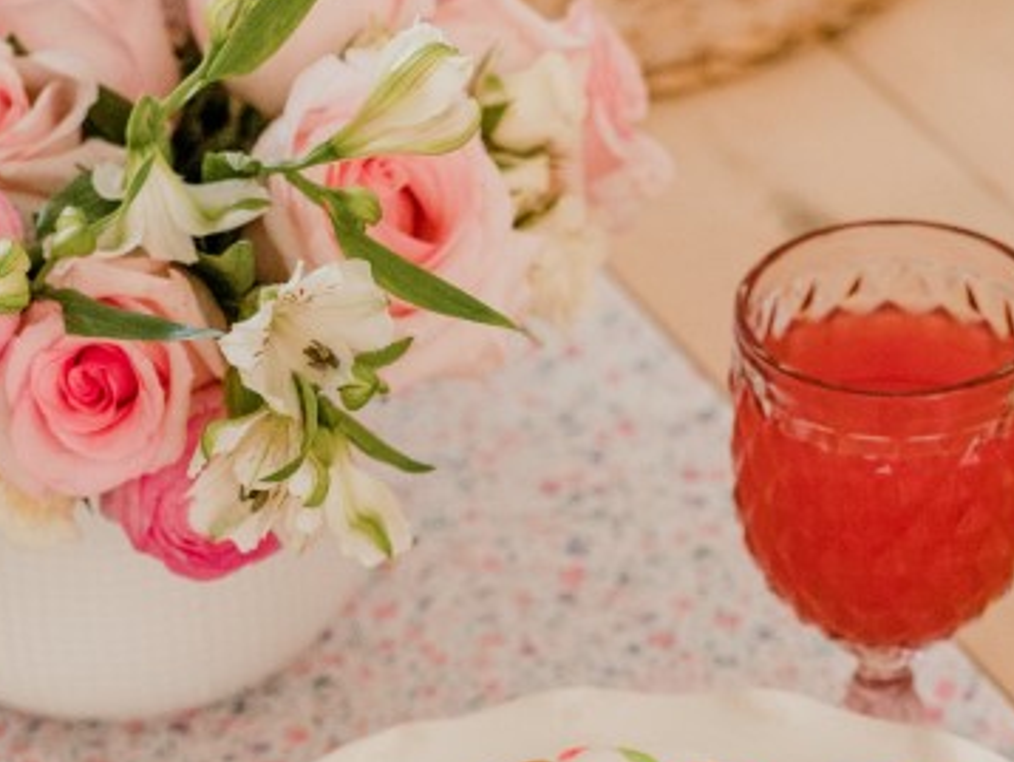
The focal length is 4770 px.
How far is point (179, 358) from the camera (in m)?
1.139
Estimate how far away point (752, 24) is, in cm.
155.5
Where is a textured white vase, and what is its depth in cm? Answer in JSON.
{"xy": [92, 616], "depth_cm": 124.5}
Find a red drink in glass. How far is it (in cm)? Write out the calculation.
Position in the image: (890, 434)
Edge pixels: (882, 709), (902, 222)
Apparent size = sqrt((902 - 882)**2 + (709 - 222)**2) = 487 px
Real size ~ 12.3 cm
Distance = focal length * real size / apparent size = 4770 * 12.3 / 487 = 120.5 cm
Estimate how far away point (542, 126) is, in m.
1.201
